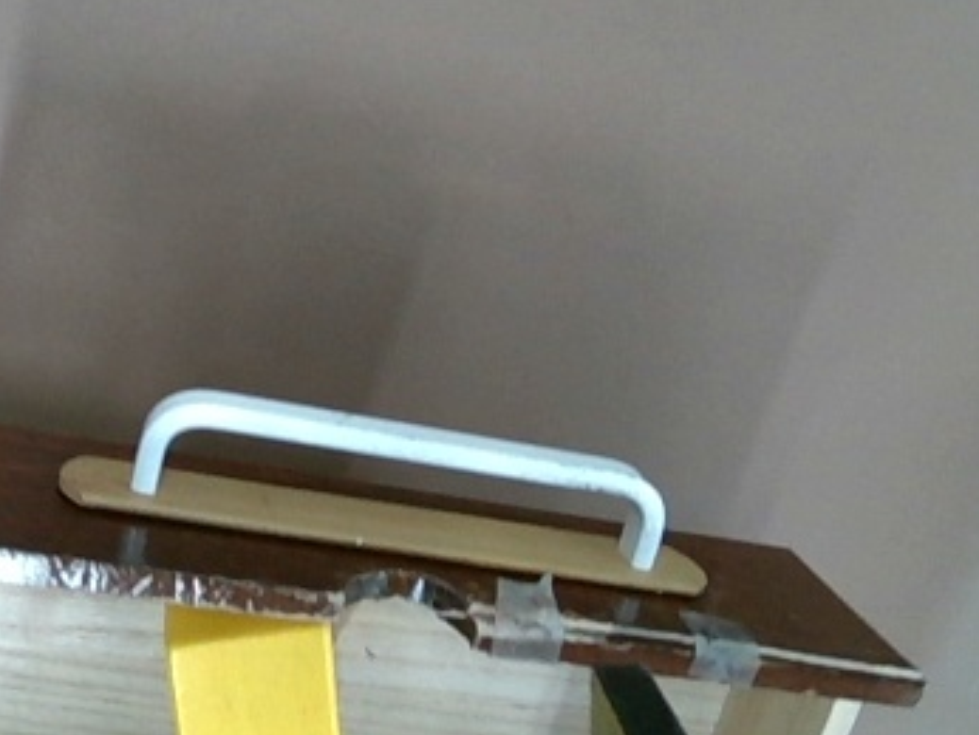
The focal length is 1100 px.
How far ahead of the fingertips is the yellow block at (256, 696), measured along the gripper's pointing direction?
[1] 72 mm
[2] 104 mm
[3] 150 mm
3
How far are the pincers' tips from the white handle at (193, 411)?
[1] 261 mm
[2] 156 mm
2
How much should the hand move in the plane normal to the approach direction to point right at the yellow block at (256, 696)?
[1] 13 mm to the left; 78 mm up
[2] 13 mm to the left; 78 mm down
2
